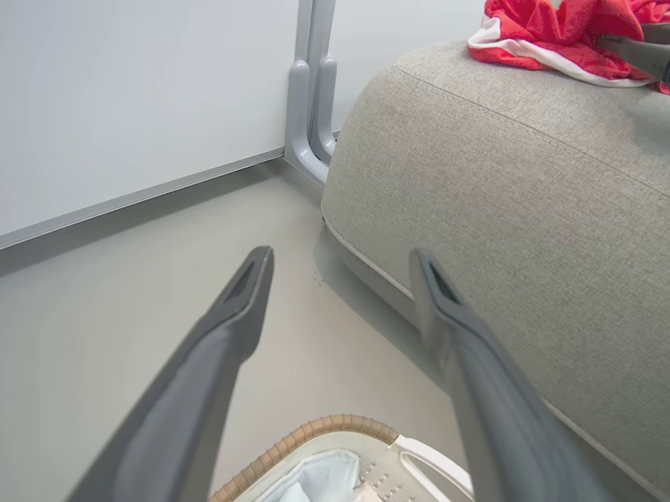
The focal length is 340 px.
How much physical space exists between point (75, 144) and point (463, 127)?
1.575ft

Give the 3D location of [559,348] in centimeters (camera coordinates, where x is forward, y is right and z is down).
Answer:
(30.8, 21.0, 9.2)

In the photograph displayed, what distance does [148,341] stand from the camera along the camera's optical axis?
448 millimetres

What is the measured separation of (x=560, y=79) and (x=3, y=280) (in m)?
0.749

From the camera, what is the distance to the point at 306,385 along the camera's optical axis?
17.55 inches

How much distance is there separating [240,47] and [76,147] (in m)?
0.276

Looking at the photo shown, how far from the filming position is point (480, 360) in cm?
7.3

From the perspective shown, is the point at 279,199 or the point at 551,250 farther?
the point at 279,199

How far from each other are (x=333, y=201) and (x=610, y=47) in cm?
32.3

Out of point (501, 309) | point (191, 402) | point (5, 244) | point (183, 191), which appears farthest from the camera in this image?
point (183, 191)

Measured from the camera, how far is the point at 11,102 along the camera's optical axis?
36.7 cm

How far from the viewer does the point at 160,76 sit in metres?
0.465

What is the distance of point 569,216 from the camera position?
27.7 centimetres

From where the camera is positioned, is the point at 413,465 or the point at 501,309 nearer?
the point at 413,465

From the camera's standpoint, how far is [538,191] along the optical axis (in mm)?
289

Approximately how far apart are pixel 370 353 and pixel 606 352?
0.948 feet

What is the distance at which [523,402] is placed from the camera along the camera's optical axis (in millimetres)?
63

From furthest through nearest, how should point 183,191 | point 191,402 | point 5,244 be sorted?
point 183,191
point 5,244
point 191,402

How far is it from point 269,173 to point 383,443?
0.634 meters

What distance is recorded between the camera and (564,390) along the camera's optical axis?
1.049 feet

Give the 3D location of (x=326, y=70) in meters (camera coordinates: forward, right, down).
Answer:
(0.657, -0.015, -0.345)

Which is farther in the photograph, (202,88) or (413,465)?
(202,88)

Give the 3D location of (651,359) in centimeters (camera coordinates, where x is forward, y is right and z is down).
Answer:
(25.8, 25.4, 8.7)
